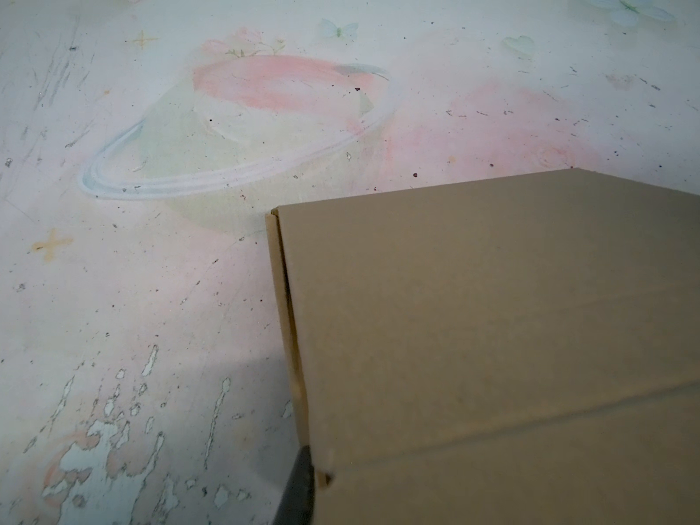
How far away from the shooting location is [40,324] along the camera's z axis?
153mm

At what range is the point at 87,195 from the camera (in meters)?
0.198

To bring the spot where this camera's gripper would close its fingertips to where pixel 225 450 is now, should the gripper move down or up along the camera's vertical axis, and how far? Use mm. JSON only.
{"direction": "down", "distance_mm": 33}

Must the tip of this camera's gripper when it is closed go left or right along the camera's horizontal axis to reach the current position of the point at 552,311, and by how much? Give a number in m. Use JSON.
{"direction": "right", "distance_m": 0.087}

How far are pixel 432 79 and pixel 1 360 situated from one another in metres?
0.388

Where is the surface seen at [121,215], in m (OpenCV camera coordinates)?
(-0.161, -0.031, 0.194)

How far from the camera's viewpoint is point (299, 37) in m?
0.320

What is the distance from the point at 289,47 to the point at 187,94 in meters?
0.115

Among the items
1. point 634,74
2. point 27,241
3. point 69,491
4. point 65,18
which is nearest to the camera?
point 69,491

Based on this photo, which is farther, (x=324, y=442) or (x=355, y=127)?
(x=355, y=127)

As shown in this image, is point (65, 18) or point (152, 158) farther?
point (65, 18)

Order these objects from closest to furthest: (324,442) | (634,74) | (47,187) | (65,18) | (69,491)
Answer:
(324,442)
(69,491)
(47,187)
(65,18)
(634,74)

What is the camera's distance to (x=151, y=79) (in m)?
0.263

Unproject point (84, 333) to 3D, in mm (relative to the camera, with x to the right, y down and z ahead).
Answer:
(-156, 39, 155)

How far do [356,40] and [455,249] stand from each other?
280 mm

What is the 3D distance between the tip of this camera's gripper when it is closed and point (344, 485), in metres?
0.022

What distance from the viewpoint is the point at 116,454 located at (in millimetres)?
131

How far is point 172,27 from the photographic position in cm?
30.3

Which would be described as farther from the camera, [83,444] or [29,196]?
[29,196]

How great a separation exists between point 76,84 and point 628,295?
404 mm

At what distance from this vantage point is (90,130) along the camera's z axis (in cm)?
22.6

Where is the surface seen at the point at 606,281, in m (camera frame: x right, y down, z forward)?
(0.105, 0.008, 0.134)

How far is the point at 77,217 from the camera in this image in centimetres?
18.9

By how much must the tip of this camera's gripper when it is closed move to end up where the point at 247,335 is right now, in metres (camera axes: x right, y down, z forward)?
(-0.051, -0.017, 0.080)

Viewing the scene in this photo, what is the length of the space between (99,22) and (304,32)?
20.6 cm

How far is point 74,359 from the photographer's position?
148 mm

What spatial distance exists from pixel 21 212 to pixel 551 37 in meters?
0.525
